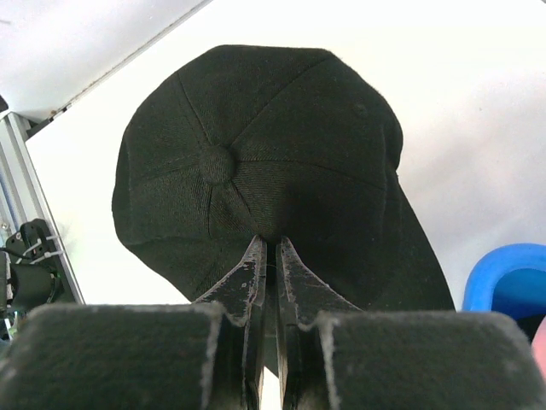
* **point [22, 20] z distance from camera:** 46.1 centimetres.
* **point [141, 26]/point [127, 240] closer to camera:** Point [127, 240].
* **farther one between point [488, 170] and point [271, 141]:** Point [488, 170].
* **measured depth of point [277, 145]:** 13.9 centimetres.
